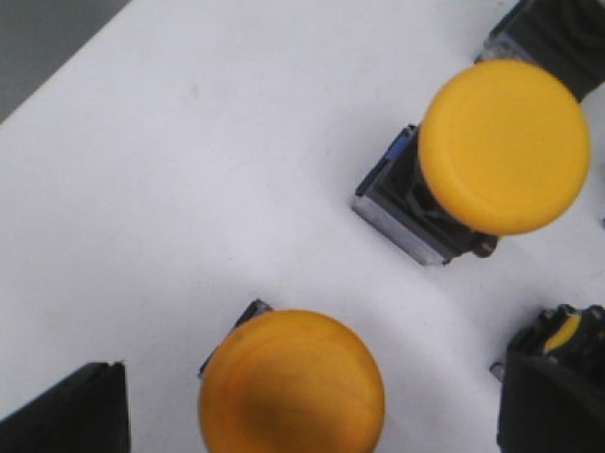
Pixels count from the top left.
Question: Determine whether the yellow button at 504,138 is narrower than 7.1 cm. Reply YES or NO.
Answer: YES

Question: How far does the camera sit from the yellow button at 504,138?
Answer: Roughly 12.9 cm

